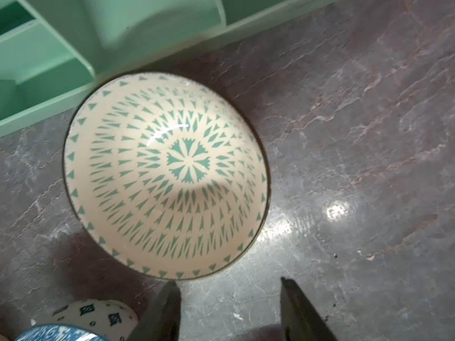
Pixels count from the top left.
Input: Relative to the gripper, where exactly is the cream lattice bowl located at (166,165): left/right, above/below, ahead/behind?
Output: About 5 cm to the left, 0 cm up and 10 cm forward.
